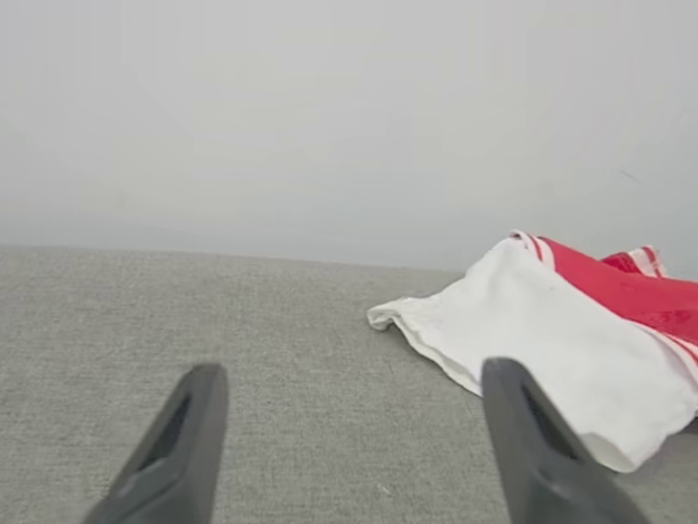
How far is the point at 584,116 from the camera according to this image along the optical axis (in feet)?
1.787

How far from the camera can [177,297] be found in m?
0.312

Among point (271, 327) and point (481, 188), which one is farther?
point (481, 188)

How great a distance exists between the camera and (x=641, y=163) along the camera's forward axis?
0.578 m

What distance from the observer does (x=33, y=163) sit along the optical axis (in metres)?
0.472

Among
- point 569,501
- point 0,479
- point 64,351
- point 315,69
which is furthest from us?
point 315,69

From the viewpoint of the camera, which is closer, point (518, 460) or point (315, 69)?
point (518, 460)

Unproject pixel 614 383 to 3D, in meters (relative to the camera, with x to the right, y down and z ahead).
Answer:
(0.108, 0.050, 0.260)

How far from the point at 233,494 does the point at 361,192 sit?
35.7 centimetres

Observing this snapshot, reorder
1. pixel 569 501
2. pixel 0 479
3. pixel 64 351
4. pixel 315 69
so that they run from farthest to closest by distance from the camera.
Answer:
pixel 315 69 → pixel 64 351 → pixel 0 479 → pixel 569 501

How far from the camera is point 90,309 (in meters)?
0.296

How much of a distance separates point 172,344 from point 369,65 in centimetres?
29.4

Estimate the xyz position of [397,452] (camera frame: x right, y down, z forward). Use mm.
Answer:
(18, 71, 235)

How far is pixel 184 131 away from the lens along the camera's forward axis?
484 millimetres

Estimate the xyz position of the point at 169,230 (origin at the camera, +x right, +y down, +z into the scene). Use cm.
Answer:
(-14.3, -2.5, 51.5)

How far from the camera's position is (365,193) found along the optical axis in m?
0.538

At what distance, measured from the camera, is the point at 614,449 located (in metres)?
0.239

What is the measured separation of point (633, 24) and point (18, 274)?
0.478 metres

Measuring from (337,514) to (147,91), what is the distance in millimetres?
358

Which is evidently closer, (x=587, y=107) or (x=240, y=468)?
(x=240, y=468)

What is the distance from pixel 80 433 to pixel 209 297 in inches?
4.05

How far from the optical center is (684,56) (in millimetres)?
535

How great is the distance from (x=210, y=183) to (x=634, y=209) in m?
0.388
